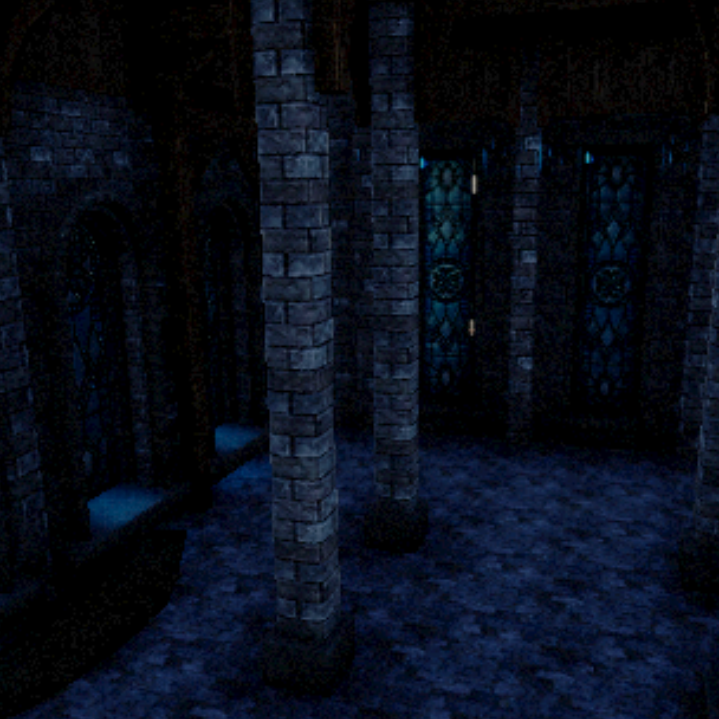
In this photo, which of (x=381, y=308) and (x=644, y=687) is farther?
(x=381, y=308)

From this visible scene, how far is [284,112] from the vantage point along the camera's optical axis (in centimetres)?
622

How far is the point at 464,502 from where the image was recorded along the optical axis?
11.6 metres

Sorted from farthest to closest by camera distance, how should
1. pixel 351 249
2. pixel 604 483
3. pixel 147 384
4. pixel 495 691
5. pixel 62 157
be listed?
pixel 351 249 → pixel 604 483 → pixel 147 384 → pixel 62 157 → pixel 495 691

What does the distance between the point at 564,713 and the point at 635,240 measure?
8847 mm

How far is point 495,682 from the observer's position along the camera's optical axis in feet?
24.1

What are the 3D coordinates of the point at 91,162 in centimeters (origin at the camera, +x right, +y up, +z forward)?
(-325, 240, 929)

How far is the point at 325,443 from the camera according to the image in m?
6.93

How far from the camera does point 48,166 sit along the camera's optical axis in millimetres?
8621

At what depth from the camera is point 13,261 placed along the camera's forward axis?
812cm

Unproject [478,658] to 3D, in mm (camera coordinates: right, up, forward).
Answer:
(1239, -3080, 7743)

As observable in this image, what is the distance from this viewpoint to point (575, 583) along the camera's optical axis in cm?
918

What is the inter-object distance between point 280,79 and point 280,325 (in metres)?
2.03

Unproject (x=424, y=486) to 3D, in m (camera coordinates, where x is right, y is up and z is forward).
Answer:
(1.08, -2.07, 12.33)

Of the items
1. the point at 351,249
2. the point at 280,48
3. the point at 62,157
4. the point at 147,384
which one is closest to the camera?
the point at 280,48

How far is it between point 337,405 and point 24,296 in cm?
788

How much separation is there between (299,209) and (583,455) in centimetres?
907

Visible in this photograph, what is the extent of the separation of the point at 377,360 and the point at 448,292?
5293 mm

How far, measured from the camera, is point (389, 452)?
9.88 m

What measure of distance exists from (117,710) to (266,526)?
4.07m

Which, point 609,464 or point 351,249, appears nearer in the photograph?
point 609,464

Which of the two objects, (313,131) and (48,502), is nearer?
(313,131)

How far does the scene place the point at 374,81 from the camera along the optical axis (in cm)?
896
